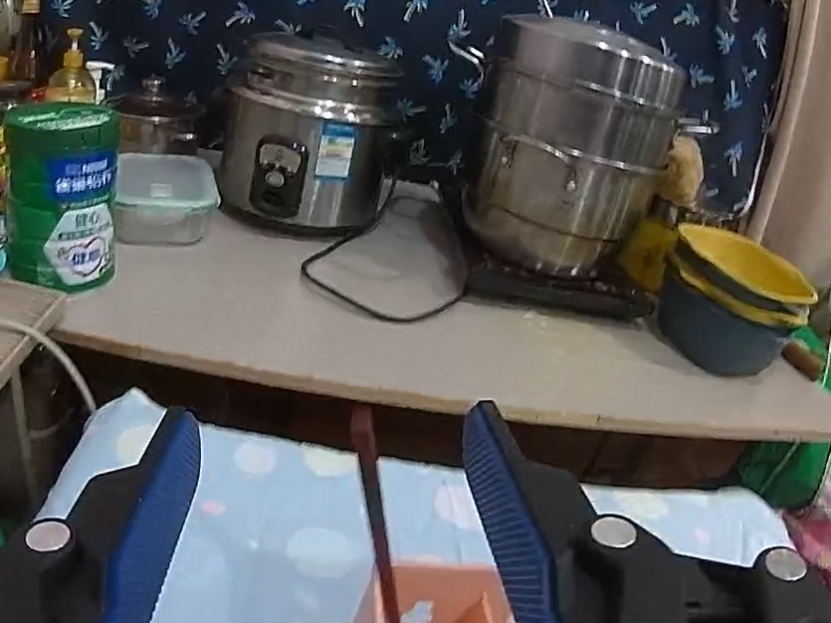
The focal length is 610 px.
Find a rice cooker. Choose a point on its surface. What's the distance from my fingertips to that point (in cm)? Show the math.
Where the fingertips would meet: pixel (327, 414), depth ≈ 13.1 cm
Rice cooker: pixel (308, 147), depth ≈ 78.9 cm
Ahead = object depth − fingertip depth = 78.9 − 13.1 = 65.8 cm
Right of the fingertips ≈ -2.6 cm
Down from the fingertips ≈ -17.4 cm
Distance = √(ahead² + right² + down²) = √(65.8² + (-2.6)² + (-17.4)²) = 68.1 cm
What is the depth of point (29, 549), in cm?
7.0
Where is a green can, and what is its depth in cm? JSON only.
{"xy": [61, 197], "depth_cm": 56.6}
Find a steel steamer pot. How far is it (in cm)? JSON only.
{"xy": [576, 147], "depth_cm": 69.4}
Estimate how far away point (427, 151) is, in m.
1.116
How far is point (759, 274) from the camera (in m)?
0.754
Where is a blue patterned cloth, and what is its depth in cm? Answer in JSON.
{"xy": [248, 605], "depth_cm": 34.7}
